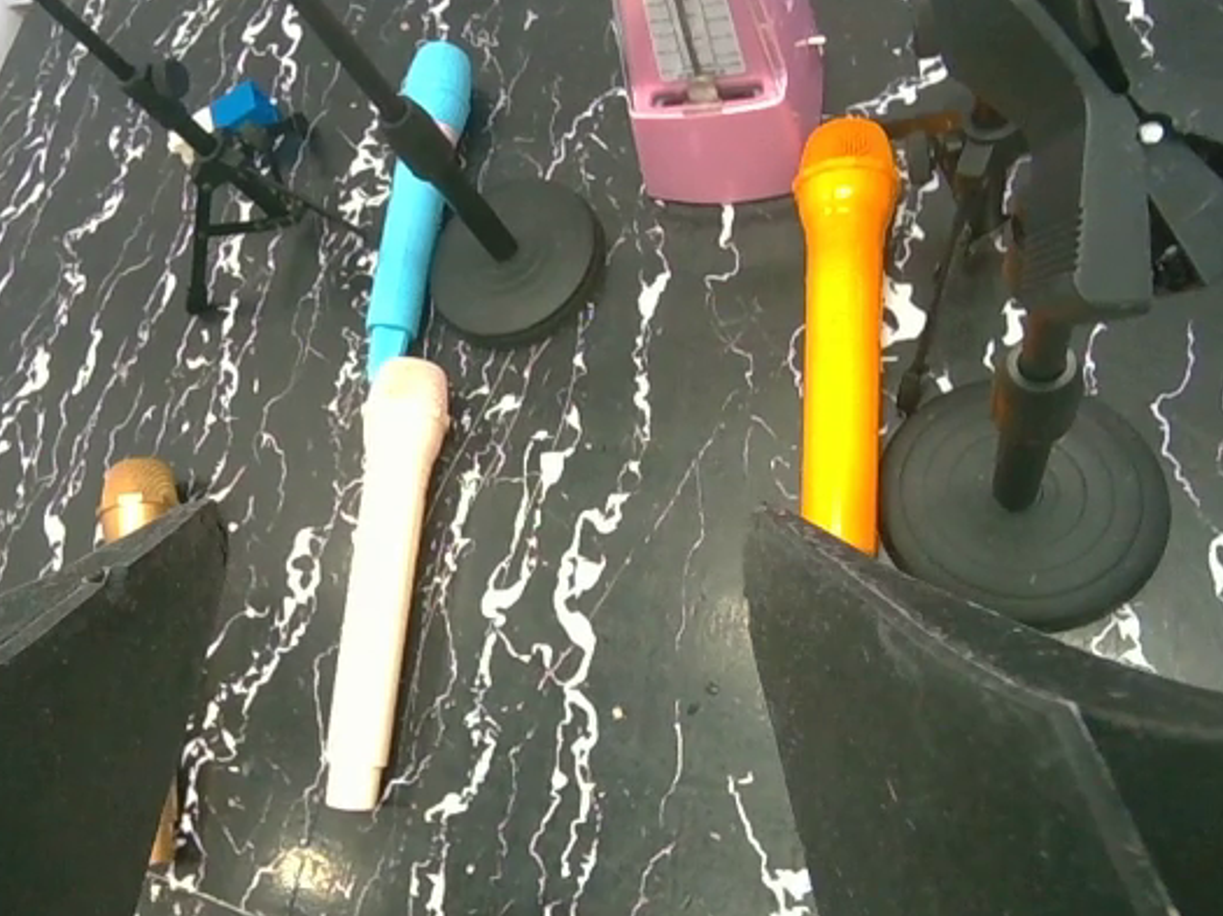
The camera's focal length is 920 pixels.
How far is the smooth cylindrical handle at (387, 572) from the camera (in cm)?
46.8
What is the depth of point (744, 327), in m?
0.47
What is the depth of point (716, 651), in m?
0.42
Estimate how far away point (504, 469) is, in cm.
50.3
